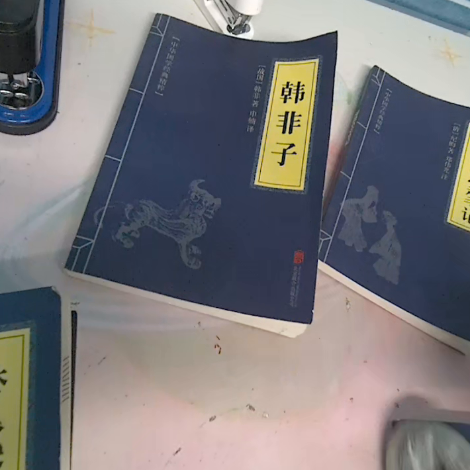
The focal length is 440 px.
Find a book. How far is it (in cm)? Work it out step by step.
Position in the image: (197, 232)
Opposite edges: (113, 130), (322, 187)
Size in pixels = sqrt((322 - 113)**2 + (187 - 130)**2) = 217 px
Real size ~ 12.6 cm
Depth = focal length * real size / size in pixels = 440 * 12.6 / 217 = 25.5 cm
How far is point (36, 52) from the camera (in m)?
0.219
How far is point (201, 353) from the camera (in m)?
0.235
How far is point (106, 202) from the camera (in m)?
0.240
